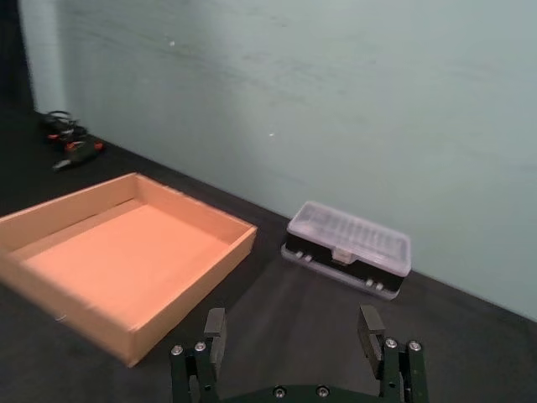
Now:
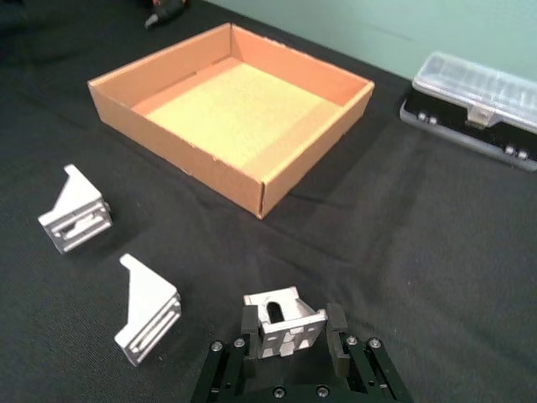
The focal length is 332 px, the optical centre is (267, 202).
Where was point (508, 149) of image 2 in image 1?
[367, 282]
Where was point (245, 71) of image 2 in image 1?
[146, 213]
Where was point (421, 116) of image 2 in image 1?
[298, 254]
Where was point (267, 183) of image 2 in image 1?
[135, 333]
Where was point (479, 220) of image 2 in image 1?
[345, 351]
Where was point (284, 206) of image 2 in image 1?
[159, 351]
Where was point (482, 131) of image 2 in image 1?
[346, 267]
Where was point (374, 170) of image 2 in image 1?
[254, 306]
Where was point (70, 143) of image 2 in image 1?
out of view
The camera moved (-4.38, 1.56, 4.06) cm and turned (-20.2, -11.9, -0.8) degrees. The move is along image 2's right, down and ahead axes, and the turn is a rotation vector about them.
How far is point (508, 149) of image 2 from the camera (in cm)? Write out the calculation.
Same point in image 1: (367, 282)
Lens distortion: small
Corrected for the turn = (367, 282) rotated by (20.2, 11.9, 0.8) degrees = (445, 167)
Disparity in x = 445 − 508 = -63 px
Pixels from centre = 445 − 267 = 178 px
Depth = (focal length × move right − pixels from centre × move ahead) / disparity = (332 × (-4.38) − 178 × 4.06) / (-63) = (-1454.16 − 722.68) / (-63) = -2176.84 / (-63) = 34.6 cm
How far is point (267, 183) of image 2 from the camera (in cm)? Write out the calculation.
Same point in image 1: (135, 333)
Lens distortion: small
Corrected for the turn = (135, 333) rotated by (20.2, 11.9, 0.8) degrees = (215, 205)
Disparity in x = 215 − 267 = -52 px
Pixels from centre = 215 − 267 = -52 px
Depth = (focal length × move right − pixels from centre × move ahead) / disparity = (332 × (-4.38) − (-52) × 4.06) / (-52) = (-1454.16 − (-211.12)) / (-52) = -1243.04 / (-52) = 23.9 cm
